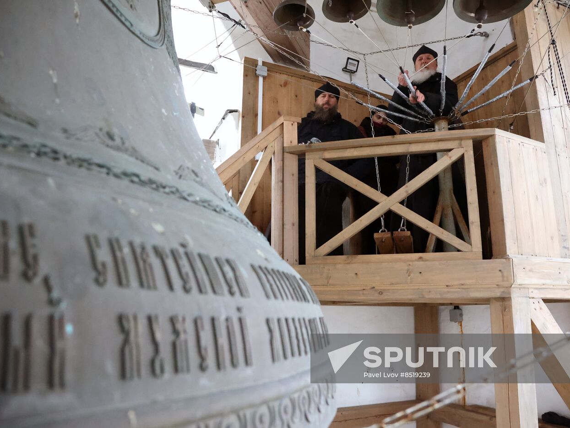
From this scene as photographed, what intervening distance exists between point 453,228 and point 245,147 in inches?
50.3

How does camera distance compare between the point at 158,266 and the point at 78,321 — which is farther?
the point at 158,266

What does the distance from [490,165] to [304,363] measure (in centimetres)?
234

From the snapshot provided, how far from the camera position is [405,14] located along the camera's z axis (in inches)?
113

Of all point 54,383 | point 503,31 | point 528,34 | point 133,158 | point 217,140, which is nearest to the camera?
point 54,383

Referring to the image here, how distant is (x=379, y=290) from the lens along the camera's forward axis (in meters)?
2.51

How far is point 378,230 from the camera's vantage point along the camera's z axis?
11.1 feet

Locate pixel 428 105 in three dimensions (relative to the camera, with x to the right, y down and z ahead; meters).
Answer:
(0.92, -0.69, 3.03)

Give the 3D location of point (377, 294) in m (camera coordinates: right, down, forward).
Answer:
(0.48, 0.42, 2.50)

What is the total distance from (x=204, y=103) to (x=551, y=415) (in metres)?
4.25

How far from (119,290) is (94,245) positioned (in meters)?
0.04

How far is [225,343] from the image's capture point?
432 millimetres

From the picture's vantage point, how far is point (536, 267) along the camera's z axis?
241 centimetres

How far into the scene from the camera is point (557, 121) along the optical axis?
10.1 feet

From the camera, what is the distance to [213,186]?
68 centimetres

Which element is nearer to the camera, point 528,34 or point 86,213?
point 86,213

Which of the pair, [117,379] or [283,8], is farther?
[283,8]

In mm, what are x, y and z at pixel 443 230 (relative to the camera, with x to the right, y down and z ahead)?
(828, 85, 2472)

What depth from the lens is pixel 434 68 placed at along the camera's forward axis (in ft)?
11.0

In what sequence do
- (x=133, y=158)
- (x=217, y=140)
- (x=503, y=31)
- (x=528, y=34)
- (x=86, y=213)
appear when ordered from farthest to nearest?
1. (x=217, y=140)
2. (x=503, y=31)
3. (x=528, y=34)
4. (x=133, y=158)
5. (x=86, y=213)

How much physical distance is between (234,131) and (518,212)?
106 inches

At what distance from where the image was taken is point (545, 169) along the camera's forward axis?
2.79 m

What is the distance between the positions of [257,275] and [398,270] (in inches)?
80.1
